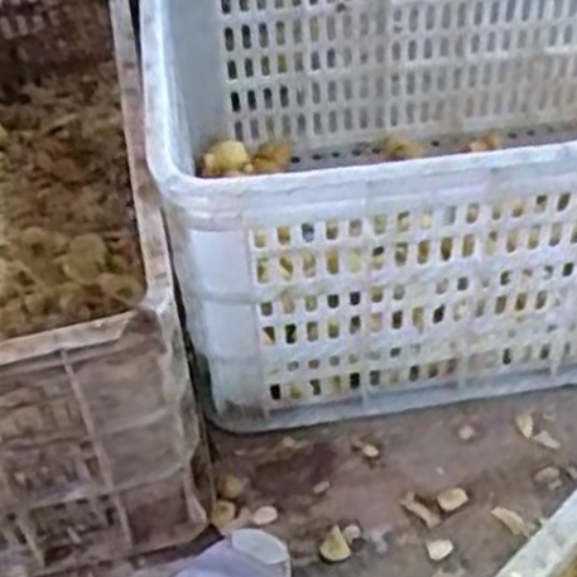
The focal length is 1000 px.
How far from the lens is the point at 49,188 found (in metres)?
0.93

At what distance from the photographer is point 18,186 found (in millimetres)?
930

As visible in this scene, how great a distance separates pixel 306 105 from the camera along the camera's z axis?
1013 mm

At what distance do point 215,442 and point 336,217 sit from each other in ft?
0.85

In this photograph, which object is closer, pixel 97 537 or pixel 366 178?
pixel 366 178

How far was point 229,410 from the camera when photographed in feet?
2.70

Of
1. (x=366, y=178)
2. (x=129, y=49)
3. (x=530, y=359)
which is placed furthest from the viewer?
(x=530, y=359)

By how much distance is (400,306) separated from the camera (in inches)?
29.26

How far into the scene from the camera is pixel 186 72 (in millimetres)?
958

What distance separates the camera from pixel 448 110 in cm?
103.6

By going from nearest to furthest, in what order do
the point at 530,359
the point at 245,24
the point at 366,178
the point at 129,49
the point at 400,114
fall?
the point at 366,178
the point at 129,49
the point at 530,359
the point at 245,24
the point at 400,114

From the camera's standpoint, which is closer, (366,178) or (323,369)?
(366,178)

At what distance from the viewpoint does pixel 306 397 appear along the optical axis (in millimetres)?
823

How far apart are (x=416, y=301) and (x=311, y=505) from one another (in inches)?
7.26

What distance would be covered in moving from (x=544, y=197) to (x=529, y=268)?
0.08m

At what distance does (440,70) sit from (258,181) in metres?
0.45

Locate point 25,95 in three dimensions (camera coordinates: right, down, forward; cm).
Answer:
(-25.8, -19.1, 99.1)

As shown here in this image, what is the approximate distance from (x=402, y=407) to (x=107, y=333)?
34.1 centimetres

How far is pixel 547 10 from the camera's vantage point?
966mm

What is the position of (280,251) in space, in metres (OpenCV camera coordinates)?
(-0.005, -0.025, 0.676)

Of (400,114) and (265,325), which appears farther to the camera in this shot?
(400,114)

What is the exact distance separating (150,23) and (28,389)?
0.27 meters

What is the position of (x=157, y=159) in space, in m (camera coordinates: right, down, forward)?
(-0.083, -0.082, 0.637)
